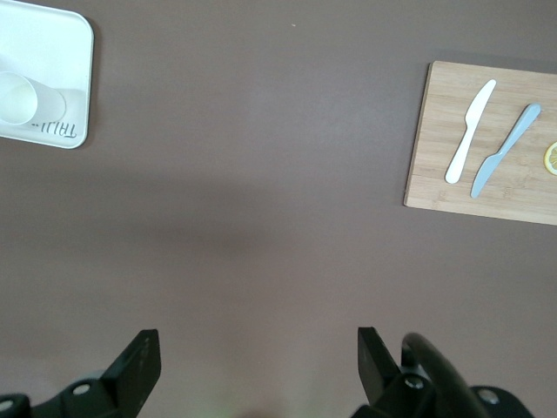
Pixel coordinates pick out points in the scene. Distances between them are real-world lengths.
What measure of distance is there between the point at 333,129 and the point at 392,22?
0.19 meters

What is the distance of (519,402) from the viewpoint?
0.308ft

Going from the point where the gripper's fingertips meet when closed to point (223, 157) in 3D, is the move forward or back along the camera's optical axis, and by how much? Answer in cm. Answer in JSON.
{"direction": "forward", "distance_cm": 42.1}

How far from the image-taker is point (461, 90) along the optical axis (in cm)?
54.3

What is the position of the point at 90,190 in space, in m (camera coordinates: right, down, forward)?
(-0.342, -0.036, 0.601)

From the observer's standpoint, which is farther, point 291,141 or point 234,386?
point 234,386

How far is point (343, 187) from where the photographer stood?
0.59 meters

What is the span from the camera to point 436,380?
0.10 m

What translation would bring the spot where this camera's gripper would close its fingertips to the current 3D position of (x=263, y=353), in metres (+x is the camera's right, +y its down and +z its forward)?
(-0.022, 0.218, 0.486)

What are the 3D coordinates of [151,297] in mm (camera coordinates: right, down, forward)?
(-243, 164, 634)

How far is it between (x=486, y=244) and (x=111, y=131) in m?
0.69

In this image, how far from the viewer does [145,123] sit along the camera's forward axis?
22.76 inches

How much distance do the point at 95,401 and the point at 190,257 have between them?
534 millimetres

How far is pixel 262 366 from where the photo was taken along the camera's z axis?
2.149ft

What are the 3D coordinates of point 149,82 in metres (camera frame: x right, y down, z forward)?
(-0.222, -0.217, 0.566)

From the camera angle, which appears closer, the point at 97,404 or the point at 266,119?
the point at 97,404

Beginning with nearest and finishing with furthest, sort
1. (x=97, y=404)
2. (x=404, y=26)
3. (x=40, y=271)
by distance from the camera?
1. (x=97, y=404)
2. (x=404, y=26)
3. (x=40, y=271)

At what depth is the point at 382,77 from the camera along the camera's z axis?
0.56 m

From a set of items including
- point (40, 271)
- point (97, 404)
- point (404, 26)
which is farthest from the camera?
point (40, 271)

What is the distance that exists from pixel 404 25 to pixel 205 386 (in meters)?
0.75

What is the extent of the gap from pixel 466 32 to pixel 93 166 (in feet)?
2.20

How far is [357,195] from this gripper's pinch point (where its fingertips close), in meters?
0.46

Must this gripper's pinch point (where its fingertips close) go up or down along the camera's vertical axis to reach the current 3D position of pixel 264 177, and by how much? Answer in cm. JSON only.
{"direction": "up", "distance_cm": 11.8}

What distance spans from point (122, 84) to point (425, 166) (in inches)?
20.95

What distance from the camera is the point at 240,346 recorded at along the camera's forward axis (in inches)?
25.52

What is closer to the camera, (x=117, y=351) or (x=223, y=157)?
(x=223, y=157)

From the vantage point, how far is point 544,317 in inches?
24.45
